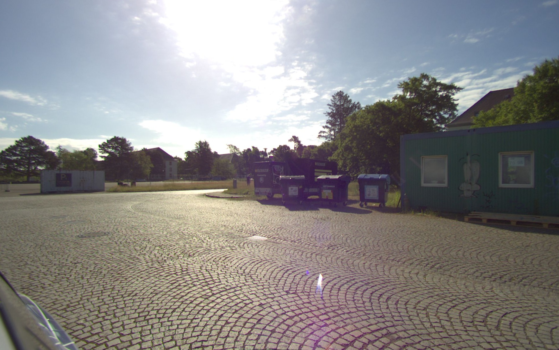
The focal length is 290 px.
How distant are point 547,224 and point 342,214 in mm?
5830

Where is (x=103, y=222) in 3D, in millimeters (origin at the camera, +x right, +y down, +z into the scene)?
(-5989, 1647, 10150)

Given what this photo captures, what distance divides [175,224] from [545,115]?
108 ft

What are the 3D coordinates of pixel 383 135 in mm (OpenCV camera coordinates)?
(11317, -3902, 30243)

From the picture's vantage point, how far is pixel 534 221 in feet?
26.3

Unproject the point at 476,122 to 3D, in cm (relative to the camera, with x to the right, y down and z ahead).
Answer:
(3463, -864, 4986)

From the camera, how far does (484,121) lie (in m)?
46.7

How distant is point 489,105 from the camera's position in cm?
6026

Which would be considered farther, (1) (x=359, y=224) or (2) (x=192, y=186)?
(2) (x=192, y=186)

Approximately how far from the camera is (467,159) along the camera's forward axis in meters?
10.4

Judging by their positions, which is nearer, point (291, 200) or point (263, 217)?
point (263, 217)

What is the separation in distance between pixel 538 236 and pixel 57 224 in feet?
45.9

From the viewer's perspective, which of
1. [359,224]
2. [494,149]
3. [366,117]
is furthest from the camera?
[366,117]

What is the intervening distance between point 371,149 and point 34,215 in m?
32.7

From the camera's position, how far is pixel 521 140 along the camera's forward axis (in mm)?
9472

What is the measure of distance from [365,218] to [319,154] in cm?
6770

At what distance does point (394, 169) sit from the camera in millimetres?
31079

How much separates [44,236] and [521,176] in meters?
15.8

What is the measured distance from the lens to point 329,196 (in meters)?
13.3

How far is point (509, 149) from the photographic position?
9.64m

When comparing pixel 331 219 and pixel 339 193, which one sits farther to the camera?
pixel 339 193

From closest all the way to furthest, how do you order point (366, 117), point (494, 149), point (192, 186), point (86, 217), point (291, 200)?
point (494, 149) < point (86, 217) < point (291, 200) < point (366, 117) < point (192, 186)

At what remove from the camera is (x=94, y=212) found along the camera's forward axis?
13.3m
